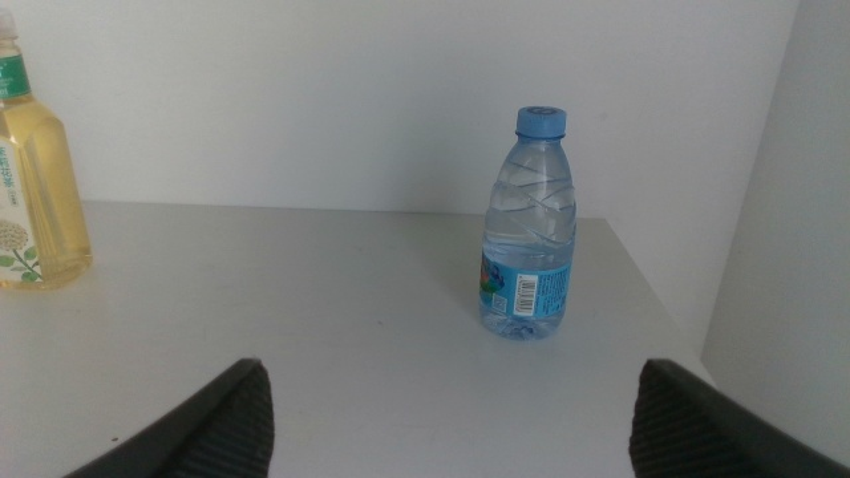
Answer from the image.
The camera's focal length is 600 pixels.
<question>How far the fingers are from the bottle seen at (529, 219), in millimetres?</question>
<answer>299 mm</answer>
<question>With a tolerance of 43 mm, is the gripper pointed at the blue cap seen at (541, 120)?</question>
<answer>No</answer>
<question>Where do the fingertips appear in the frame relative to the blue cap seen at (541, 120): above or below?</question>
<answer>Below</answer>
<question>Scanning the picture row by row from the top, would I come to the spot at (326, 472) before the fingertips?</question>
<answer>No</answer>
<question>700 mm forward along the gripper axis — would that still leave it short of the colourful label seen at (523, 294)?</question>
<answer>No</answer>
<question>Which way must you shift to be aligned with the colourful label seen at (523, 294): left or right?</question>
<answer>Right</answer>
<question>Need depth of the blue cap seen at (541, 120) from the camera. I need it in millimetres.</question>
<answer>384 mm</answer>
